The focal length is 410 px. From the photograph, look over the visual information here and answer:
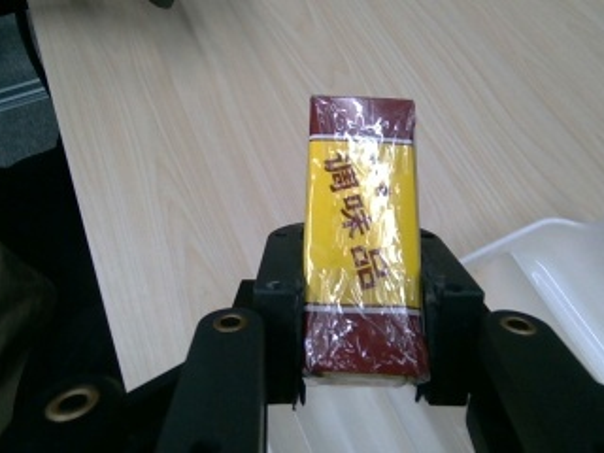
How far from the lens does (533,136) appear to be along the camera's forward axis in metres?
0.345

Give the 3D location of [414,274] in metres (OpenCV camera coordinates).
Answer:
(0.023, 0.010, 0.082)

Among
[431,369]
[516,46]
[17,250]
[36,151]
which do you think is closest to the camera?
[431,369]

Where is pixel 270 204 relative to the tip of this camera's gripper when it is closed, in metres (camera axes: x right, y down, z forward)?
(-0.035, -0.024, 0.214)

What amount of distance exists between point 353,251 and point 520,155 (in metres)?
0.313

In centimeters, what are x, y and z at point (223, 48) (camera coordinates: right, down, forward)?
(-7.5, -17.3, 39.8)

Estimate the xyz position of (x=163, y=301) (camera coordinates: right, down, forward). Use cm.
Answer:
(-10.0, 5.4, 29.7)

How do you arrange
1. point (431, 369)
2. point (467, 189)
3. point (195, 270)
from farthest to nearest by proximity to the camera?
1. point (467, 189)
2. point (195, 270)
3. point (431, 369)

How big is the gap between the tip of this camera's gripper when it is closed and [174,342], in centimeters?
21.2

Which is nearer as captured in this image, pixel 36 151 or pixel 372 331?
pixel 372 331

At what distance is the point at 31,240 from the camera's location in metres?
0.427

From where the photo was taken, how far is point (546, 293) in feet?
0.932

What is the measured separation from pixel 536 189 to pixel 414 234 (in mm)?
293

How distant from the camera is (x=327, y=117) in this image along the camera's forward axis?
0.309ft

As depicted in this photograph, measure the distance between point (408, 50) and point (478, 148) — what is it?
12.2 cm

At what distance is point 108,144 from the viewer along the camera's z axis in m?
0.355

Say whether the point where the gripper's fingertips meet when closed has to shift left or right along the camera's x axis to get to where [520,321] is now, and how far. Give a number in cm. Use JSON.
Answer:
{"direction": "right", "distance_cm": 2.7}

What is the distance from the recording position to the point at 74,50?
0.401 m

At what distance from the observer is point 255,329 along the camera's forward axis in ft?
0.226

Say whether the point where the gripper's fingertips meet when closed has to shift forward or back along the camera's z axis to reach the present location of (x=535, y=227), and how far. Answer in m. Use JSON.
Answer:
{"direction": "forward", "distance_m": 0.148}

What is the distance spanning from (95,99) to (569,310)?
42.3 cm

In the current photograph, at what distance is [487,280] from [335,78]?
0.729ft

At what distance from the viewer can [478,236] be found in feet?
1.018

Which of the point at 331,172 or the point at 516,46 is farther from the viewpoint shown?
the point at 516,46

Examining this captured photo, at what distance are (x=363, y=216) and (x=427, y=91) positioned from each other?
32.2 centimetres

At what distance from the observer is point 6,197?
435mm
